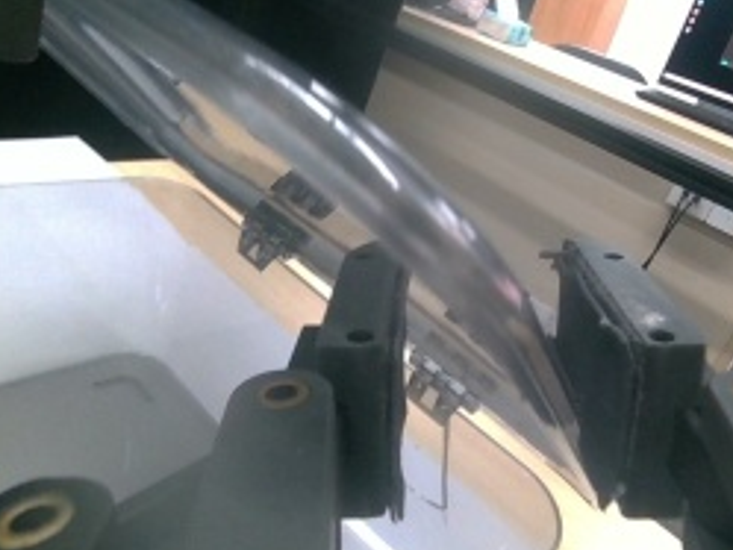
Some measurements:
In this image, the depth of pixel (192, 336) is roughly 0.32 m.
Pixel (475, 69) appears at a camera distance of 1.07 m.
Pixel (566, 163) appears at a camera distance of 1.37 m.
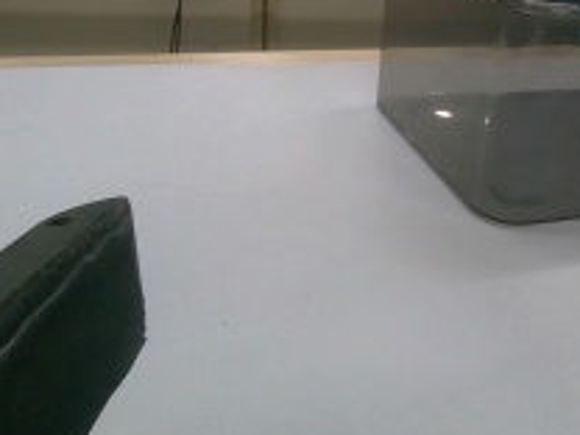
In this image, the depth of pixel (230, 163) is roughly 0.31 m.
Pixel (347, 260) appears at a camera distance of 0.24 m.
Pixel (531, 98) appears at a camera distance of 0.23 m.
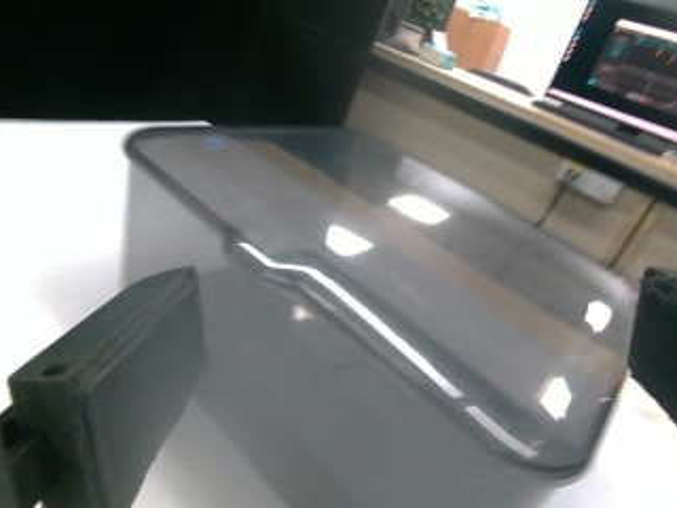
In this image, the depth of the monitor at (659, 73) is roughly 1.37 m.
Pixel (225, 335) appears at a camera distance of 0.20 m.
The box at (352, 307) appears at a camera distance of 0.15 m.
